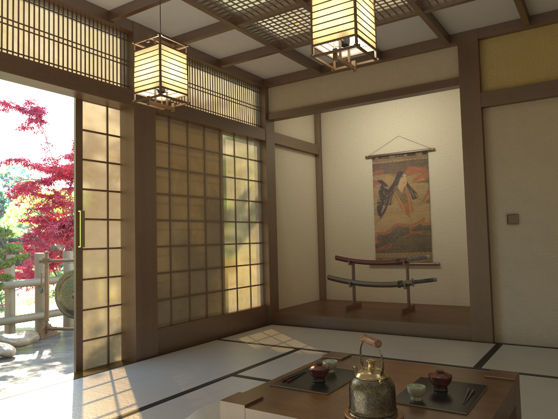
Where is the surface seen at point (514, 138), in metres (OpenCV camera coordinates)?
(2.20, -0.67, 4.68)

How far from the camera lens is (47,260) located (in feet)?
20.2

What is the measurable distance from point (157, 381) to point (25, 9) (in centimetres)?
292

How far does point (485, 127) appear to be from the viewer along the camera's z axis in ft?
15.8

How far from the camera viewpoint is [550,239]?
176 inches

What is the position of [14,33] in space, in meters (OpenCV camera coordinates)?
(-1.92, -1.28, 3.66)

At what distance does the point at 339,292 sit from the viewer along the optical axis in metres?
7.11

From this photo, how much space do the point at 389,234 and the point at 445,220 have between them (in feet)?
2.49

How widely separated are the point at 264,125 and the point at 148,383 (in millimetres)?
3500

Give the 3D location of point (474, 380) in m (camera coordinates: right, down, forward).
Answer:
(0.90, 0.79, 2.30)

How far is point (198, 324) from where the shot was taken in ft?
16.5

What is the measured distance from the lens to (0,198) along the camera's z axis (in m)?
9.53

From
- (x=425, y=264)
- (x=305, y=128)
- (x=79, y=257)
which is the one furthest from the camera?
(x=305, y=128)

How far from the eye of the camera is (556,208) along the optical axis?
14.6 feet

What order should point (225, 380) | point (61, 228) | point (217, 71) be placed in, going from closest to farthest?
point (225, 380) → point (217, 71) → point (61, 228)

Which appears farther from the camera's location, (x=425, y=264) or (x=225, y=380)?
(x=425, y=264)

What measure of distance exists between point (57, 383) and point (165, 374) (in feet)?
2.56

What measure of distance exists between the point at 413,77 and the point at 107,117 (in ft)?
10.1

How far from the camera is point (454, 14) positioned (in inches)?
178

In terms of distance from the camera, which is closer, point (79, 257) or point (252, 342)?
point (79, 257)

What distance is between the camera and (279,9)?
4.18 m

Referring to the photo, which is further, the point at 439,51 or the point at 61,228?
the point at 61,228

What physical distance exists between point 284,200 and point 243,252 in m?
1.09
